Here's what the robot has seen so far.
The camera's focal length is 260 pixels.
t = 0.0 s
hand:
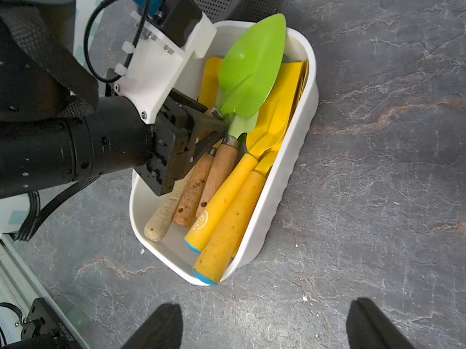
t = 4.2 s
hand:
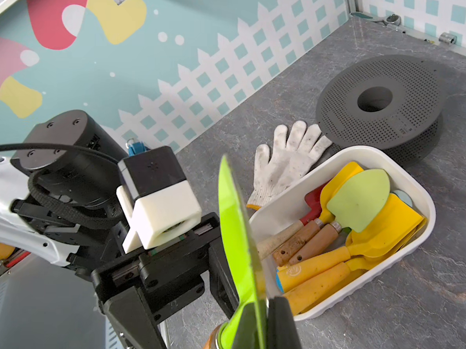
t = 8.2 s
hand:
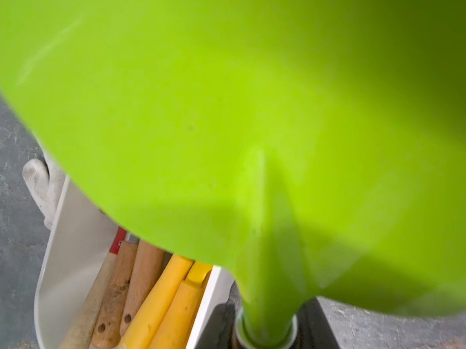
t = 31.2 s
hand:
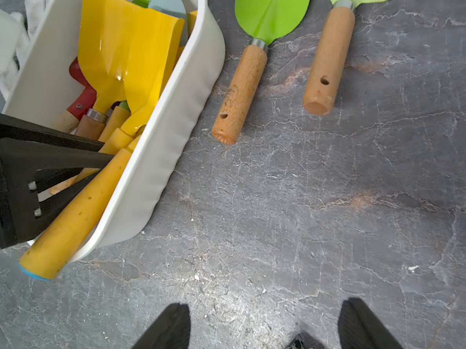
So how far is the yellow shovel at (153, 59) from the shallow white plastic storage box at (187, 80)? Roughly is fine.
Just about 2 inches.

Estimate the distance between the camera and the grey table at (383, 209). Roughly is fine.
Somewhere near 7 inches.

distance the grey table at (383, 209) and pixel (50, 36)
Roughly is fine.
It's about 13 inches.

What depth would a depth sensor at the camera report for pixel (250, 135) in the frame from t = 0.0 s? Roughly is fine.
It's about 11 inches away.

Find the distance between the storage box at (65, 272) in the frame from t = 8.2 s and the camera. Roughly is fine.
Somewhere near 11 inches.

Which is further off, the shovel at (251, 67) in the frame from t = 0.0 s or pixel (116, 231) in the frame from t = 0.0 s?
I think pixel (116, 231) in the frame from t = 0.0 s.

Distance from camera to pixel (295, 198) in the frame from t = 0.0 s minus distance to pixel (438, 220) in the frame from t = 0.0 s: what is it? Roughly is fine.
Roughly 3 inches farther from the camera.

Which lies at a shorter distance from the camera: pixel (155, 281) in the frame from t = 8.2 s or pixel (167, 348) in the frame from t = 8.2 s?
Pixel (167, 348) in the frame from t = 8.2 s is the nearer one.

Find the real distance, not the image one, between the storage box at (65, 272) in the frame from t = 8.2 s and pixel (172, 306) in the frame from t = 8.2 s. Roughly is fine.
Straight line: 5 inches.

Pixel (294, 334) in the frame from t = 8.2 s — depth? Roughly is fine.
Looks like 3 inches.

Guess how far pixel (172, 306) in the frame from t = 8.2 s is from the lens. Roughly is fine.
Approximately 8 inches.

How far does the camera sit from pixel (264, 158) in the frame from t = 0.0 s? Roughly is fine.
Roughly 11 inches from the viewpoint.

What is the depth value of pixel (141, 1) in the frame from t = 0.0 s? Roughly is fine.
Its depth is about 8 inches.

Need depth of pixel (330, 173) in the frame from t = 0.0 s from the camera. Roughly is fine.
I'd say 10 inches.

